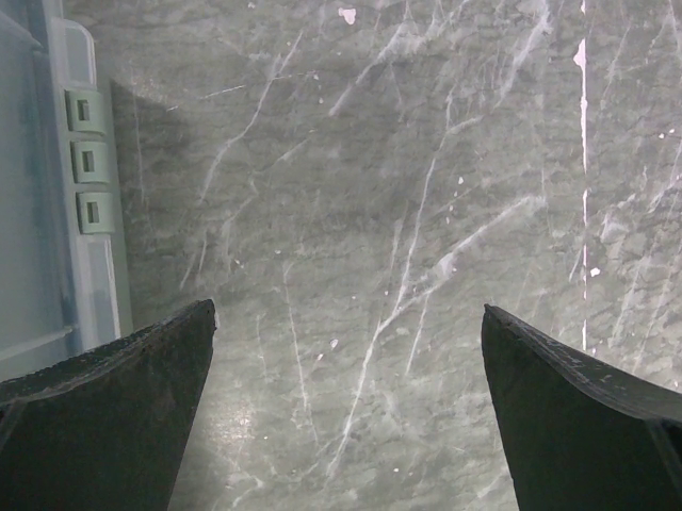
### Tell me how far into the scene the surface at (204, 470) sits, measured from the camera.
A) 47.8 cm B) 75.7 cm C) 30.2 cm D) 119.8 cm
C)

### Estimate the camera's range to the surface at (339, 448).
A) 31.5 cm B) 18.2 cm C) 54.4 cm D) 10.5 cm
A)

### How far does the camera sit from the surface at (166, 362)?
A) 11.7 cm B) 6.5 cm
A)

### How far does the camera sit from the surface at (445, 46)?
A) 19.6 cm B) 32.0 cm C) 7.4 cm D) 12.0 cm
B)

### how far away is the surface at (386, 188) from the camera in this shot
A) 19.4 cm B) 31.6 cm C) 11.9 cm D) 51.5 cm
B)

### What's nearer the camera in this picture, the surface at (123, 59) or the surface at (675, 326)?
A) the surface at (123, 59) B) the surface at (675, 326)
A)

